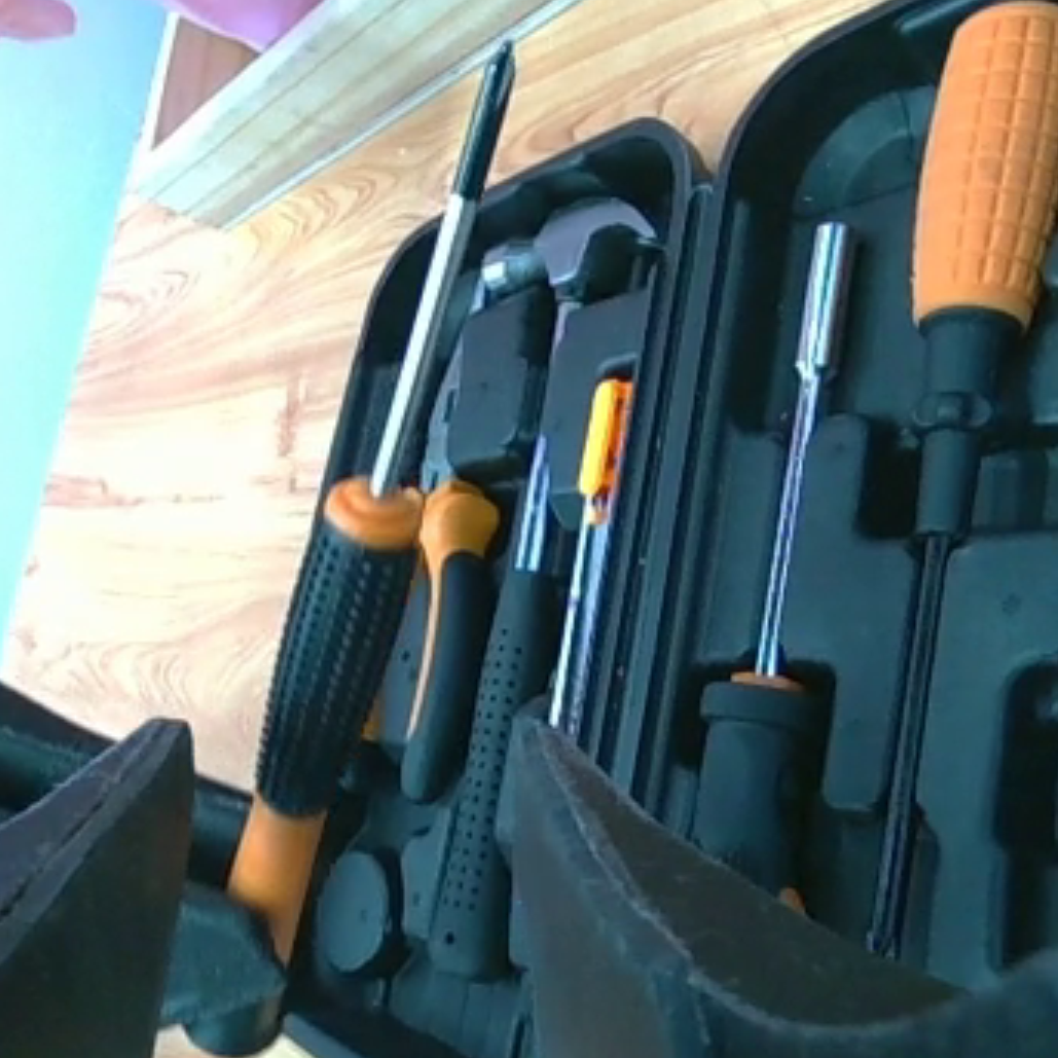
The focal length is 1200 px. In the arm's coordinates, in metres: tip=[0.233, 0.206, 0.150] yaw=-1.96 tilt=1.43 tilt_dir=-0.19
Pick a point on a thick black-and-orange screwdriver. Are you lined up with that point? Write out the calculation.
Thick black-and-orange screwdriver: pixel (343, 612)
Spot straight below the gripper: (349, 755)
Gap right in the picture ≈ 0.014 m
Gap up in the picture ≈ 0.010 m
Picture right, in the arm's axes = (cos(yaw), sin(yaw)) = (cos(-1.96), sin(-1.96)) = (-0.379, -0.925)
Picture up, in the arm's axes = (-sin(yaw), cos(yaw)) = (0.925, -0.379)
Move = gap right × picture right + gap up × picture up = 0.014 × (-0.379, -0.925) + 0.010 × (0.925, -0.379) = (0.004, -0.017) m
New position = tip + move = (0.233, 0.206) + (0.004, -0.017) = (0.237, 0.189) m
Length of the move = √(0.004² + (-0.017)²) = 0.017 m
Lined up (within 0.02 m)? 0.017 < 0.02, so yes
